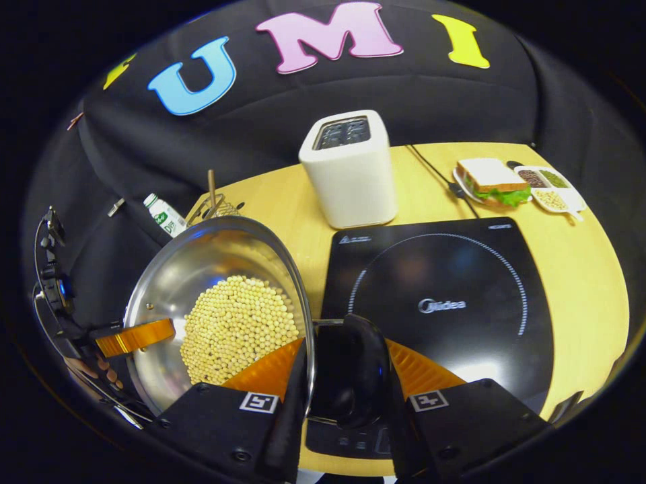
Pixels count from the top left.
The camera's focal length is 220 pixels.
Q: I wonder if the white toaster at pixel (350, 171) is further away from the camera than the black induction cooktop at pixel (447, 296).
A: yes
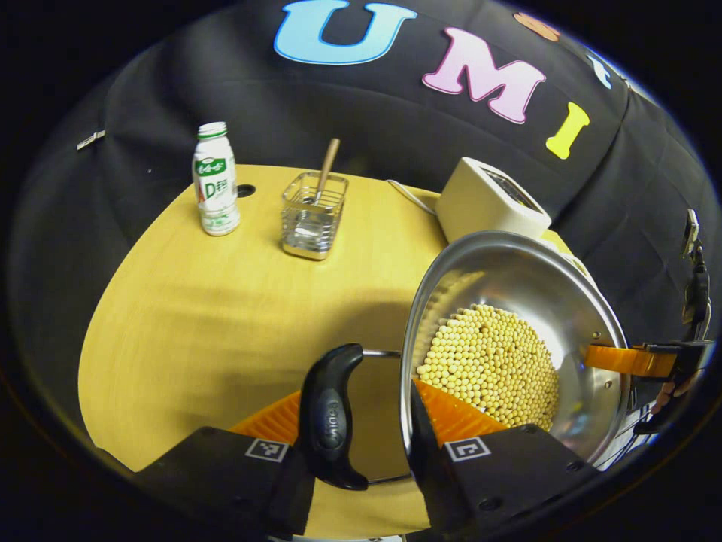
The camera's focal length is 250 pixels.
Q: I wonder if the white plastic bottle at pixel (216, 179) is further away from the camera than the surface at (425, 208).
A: no
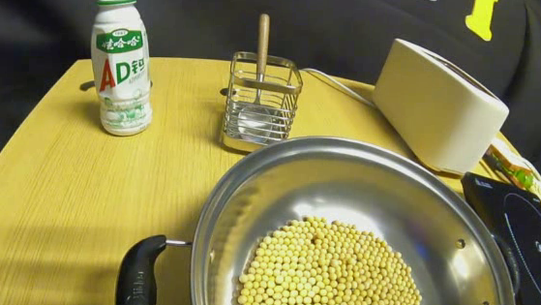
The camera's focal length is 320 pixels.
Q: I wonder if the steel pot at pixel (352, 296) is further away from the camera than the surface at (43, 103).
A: no
